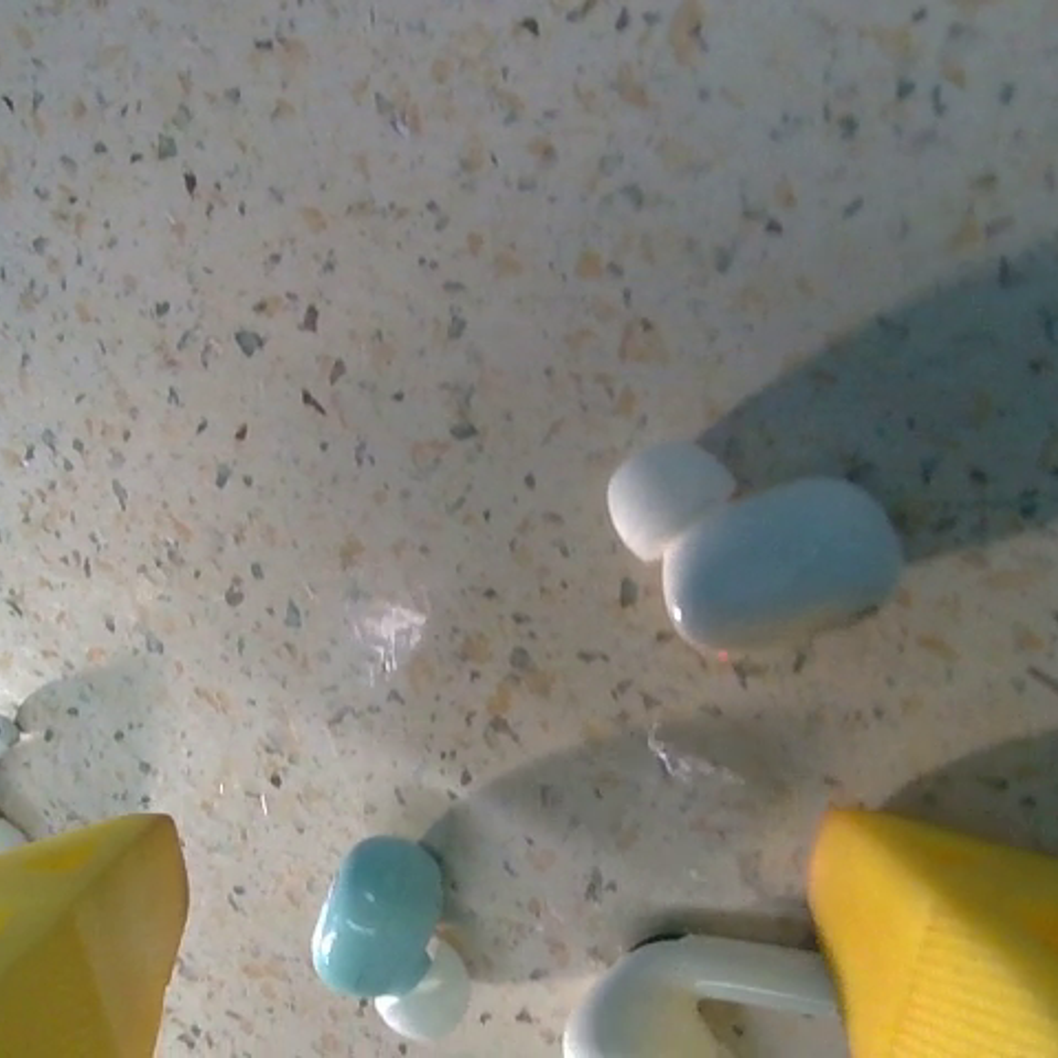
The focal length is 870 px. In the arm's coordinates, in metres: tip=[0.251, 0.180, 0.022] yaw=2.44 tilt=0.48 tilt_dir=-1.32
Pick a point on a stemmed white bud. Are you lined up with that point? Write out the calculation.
Stemmed white bud: pixel (679, 988)
Where the gripper would land: (541, 800)
Gap right in the picture ≈ 0.019 m
Gap up in the picture ≈ -0.018 m
Picture right, in the arm's axes = (cos(yaw), sin(yaw)) = (cos(2.44), sin(2.44)) = (-0.764, 0.645)
Picture up, in the arm's axes = (-sin(yaw), cos(yaw)) = (-0.645, -0.764)
Move = gap right × picture right + gap up × picture up = 0.019 × (-0.764, 0.645) + (-0.018) × (-0.645, -0.764) = (-0.003, 0.026) m
New position = tip + move = (0.251, 0.180) + (-0.003, 0.026) = (0.248, 0.206) m
Length of the move = √((-0.003)² + 0.026²) = 0.026 m
Lined up (within 0.02 m)? 0.026 ≥ 0.02, so no
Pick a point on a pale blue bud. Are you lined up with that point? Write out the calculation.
Pale blue bud: pixel (375, 929)
Where the gripper would land: (541, 800)
Gap right in the picture ≈ -0.016 m
Gap up in the picture ≈ -0.015 m
Picture right, in the arm's axes = (cos(yaw), sin(yaw)) = (cos(2.44), sin(2.44)) = (-0.764, 0.645)
Picture up, in the arm's axes = (-sin(yaw), cos(yaw)) = (-0.645, -0.764)
Move = gap right × picture right + gap up × picture up = -0.016 × (-0.764, 0.645) + (-0.015) × (-0.645, -0.764) = (0.022, 0.001) m
New position = tip + move = (0.251, 0.180) + (0.022, 0.001) = (0.273, 0.181) m
Length of the move = √(0.022² + 0.001²) = 0.022 m
Lined up (within 0.02 m)? 0.022 ≥ 0.02, so no
